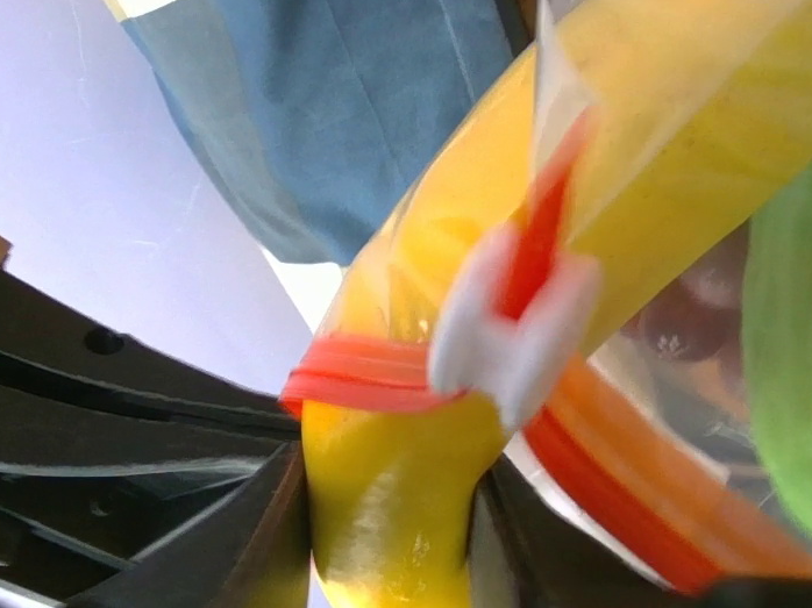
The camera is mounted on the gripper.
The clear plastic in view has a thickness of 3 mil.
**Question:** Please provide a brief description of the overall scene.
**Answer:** A close view shows dark gripper parts near a long yellow object and clear plastic with a red closure strip and a white slider. Dark rounded objects and something green appear at the right. Blue material lies against a pale surface in the background.

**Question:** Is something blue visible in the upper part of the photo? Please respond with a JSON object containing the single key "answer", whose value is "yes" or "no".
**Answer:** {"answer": "yes"}

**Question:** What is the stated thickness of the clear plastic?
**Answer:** The stated thickness of the clear plastic is 3 mil.

**Question:** Determine whether the white slider seen at [508, 331] or the yellow banana seen at [404, 516] is closer to the gripper's fingertip.
**Answer:** That's the yellow banana.

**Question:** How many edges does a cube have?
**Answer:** A cube has twelve edges.

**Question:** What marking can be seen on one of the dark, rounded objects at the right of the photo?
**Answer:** It bears a small, pale, star-like mark.

